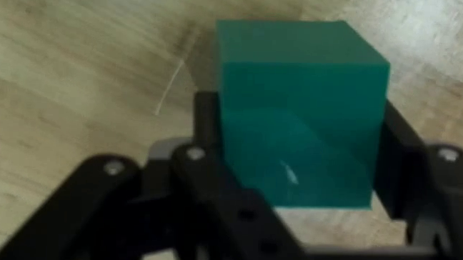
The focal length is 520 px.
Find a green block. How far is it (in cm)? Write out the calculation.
Location: (303, 47)
Edges: (221, 114), (383, 115)
Size in pixels = √((383 − 221)² + (115 − 114)²) = 162 px
Real size ≈ 4.5 cm
Depth = focal length × real size ÷ size in pixels = 520 × 4.5 ÷ 162 = 14.4 cm
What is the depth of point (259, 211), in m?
0.095
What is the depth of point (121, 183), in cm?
11.0
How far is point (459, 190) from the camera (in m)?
0.103
